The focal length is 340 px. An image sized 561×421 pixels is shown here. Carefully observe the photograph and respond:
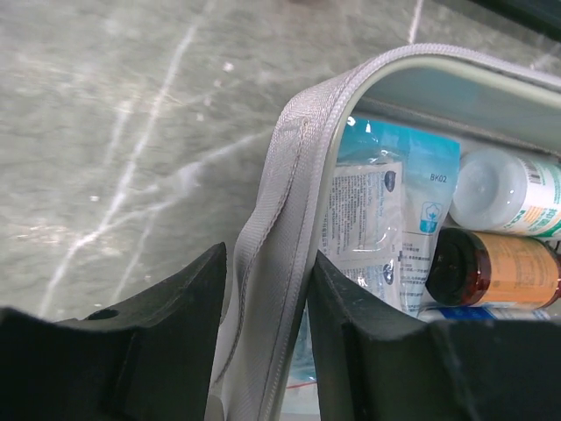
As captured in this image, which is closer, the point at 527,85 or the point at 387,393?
the point at 387,393

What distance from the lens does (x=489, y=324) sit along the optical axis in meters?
0.034

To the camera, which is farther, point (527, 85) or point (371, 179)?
point (371, 179)

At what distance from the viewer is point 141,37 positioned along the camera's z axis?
164mm

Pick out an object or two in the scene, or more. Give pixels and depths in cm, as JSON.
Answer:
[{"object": "sachets", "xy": [368, 219], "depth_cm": 17.4}]

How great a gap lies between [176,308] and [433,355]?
0.061 metres

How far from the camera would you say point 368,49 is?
0.632 ft

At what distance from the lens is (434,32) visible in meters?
0.200

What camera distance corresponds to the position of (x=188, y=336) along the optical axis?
88 millimetres

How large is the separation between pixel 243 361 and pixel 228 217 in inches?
2.99

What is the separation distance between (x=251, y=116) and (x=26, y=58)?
0.106 meters

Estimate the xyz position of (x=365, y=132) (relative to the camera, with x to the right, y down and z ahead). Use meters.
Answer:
(0.044, -0.041, 0.175)

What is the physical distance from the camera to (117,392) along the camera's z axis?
57 millimetres

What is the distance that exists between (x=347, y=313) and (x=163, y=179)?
13.3cm

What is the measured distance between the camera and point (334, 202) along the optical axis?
0.563 feet

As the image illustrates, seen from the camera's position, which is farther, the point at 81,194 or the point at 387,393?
the point at 81,194

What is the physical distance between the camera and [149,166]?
0.176m

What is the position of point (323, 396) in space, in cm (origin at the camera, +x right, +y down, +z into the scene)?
(1.2, 4.9, 9.0)
